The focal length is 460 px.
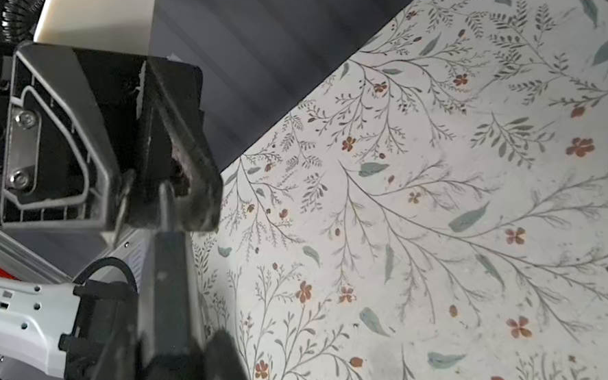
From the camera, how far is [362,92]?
0.59 metres

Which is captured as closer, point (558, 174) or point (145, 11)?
point (145, 11)

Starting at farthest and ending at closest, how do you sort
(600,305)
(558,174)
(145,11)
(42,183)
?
1. (558,174)
2. (600,305)
3. (145,11)
4. (42,183)

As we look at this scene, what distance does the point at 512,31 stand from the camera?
1.655 feet

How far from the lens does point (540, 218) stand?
1.330 ft

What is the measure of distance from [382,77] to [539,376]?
319mm

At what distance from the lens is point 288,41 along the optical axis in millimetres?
658

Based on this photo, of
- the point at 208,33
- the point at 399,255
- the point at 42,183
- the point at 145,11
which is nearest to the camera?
the point at 42,183

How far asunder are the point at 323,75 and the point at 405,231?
31.6 cm

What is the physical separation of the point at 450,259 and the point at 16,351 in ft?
1.24

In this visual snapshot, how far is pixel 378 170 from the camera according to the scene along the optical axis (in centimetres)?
51.2

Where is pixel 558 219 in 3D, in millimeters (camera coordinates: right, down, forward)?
(170, 13, 398)

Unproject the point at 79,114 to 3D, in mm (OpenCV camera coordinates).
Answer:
(-66, -20, 124)

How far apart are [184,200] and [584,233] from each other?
1.077ft

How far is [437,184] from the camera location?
1.534 ft

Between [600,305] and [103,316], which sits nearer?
[600,305]

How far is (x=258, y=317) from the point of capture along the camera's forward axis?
1.667ft

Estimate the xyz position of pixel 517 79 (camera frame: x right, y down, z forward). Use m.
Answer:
(0.184, -0.099, 0.474)

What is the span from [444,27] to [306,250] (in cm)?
28.1

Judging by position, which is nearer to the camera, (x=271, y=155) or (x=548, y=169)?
(x=548, y=169)

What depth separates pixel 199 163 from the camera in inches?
5.33

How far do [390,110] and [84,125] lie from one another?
1.491 ft

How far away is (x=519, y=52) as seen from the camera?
1.599 ft
